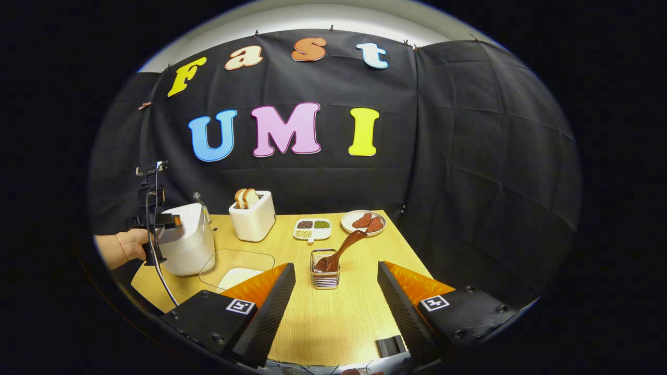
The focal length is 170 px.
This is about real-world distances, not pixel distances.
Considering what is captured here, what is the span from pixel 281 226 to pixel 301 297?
16.35 inches

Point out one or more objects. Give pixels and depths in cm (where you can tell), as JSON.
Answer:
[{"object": "white toaster", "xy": [253, 216], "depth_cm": 56.8}, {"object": "wooden spoon", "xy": [341, 250], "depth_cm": 40.2}, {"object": "wire chopstick holder", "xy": [325, 275]}, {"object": "cooker", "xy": [185, 239]}, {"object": "small black block", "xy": [391, 345]}]

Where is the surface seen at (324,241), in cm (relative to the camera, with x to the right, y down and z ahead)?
(-3.4, 22.0, 62.2)

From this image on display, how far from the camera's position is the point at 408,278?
99 millimetres

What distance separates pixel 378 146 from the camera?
90.0 cm

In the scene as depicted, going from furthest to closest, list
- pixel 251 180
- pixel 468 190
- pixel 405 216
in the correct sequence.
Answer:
1. pixel 405 216
2. pixel 251 180
3. pixel 468 190

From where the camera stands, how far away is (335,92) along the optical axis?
761mm

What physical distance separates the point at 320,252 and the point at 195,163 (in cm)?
91.5

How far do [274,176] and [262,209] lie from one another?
0.293 m

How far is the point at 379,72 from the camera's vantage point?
2.455 ft

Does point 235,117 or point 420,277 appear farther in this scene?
point 235,117

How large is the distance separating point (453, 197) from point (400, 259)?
51.3 cm

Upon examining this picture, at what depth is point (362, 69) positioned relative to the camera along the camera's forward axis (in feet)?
2.397

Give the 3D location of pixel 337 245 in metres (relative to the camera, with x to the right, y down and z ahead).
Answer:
(0.014, 0.229, 0.600)

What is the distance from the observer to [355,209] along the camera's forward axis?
3.307 feet

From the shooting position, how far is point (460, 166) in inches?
26.20

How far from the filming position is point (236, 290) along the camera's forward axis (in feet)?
0.258
